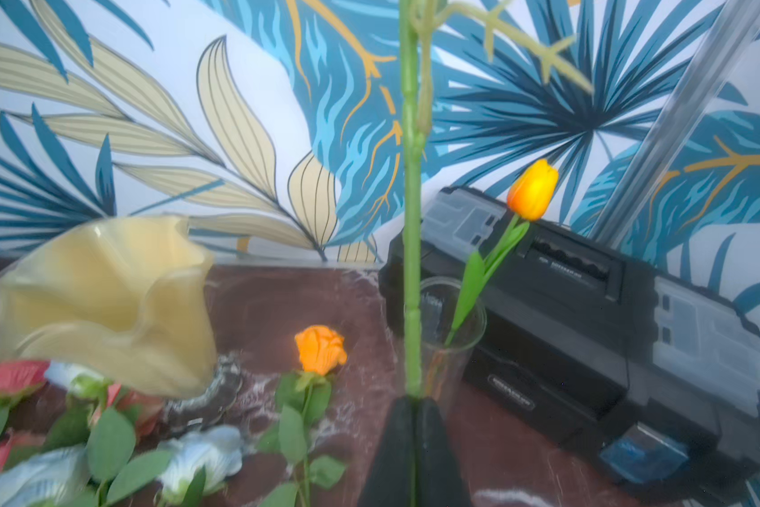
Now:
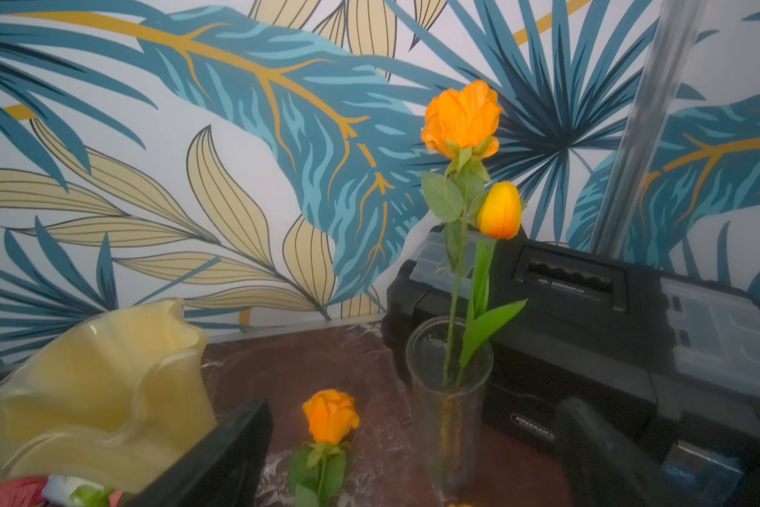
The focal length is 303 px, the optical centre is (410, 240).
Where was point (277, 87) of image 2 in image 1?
[302, 5]
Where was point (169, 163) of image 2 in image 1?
[178, 71]
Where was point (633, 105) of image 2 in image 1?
[671, 96]
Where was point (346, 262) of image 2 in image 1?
[350, 207]
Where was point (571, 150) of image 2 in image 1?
[597, 133]
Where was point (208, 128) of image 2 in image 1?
[223, 38]
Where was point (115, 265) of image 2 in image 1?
[115, 170]
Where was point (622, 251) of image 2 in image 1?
[621, 243]
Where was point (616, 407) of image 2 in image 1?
[589, 385]
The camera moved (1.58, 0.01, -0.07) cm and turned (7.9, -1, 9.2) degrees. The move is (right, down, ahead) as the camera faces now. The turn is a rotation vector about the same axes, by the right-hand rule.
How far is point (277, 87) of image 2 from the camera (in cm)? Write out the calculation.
Match in image 1: (302, 5)
Lens distortion: small, but non-square pixels can throw off triangulation
Estimated depth ≈ 39.8 cm
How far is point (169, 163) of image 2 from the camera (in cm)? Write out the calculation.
Match in image 1: (178, 71)
Lens distortion: small, but non-square pixels can throw off triangulation
Estimated depth ≈ 42.5 cm
